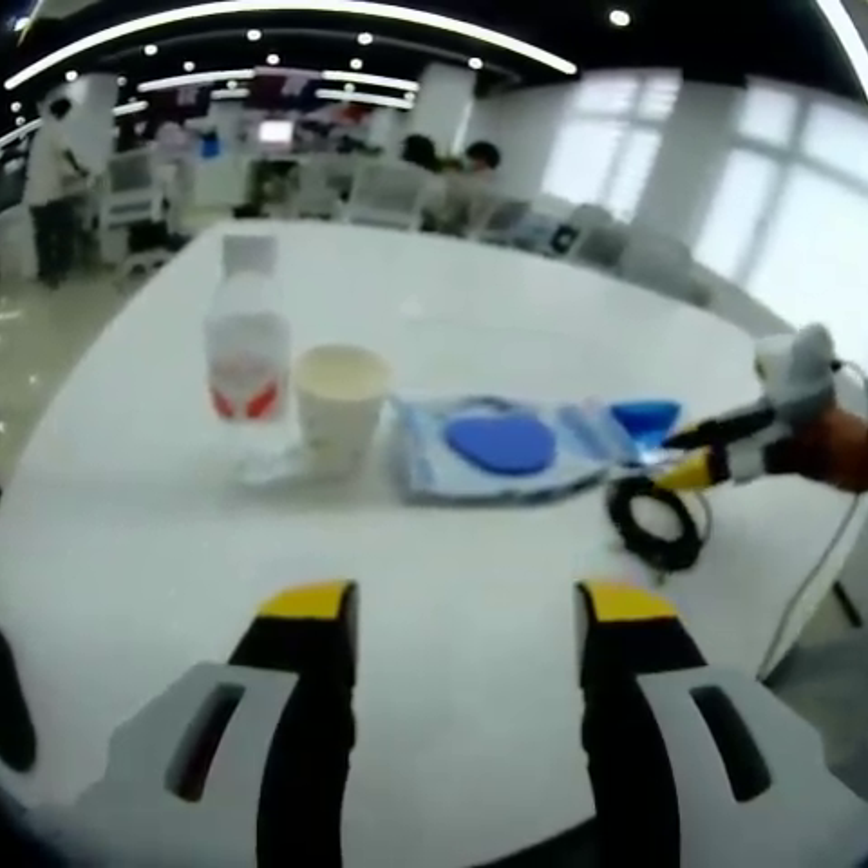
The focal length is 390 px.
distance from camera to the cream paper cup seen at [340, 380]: 24.6 centimeters
